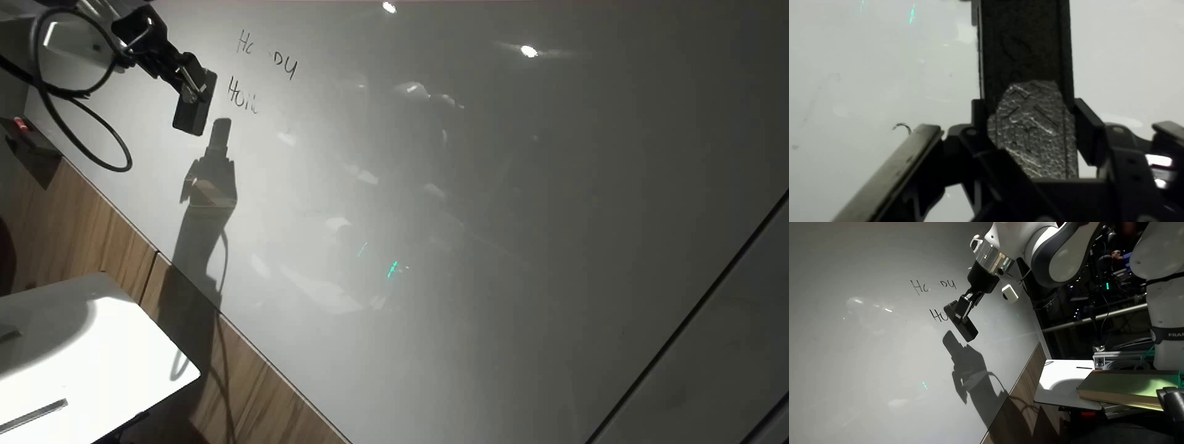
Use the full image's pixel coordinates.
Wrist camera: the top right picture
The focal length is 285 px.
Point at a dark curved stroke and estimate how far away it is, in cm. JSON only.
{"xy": [902, 124], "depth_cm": 23.0}
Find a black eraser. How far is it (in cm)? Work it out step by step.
Pixel: (1026, 36)
Endpoints: (980, 85), (1072, 81)
Size in the image = √((1072 − 980)² + (85 − 81)²) = 92 px
Physical size ≈ 4.9 cm
Depth = focal length × physical size ÷ size in the image = 285 × 4.9 ÷ 92 = 15.2 cm
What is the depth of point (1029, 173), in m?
0.142
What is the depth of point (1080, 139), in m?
0.148
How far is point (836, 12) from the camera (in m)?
0.227
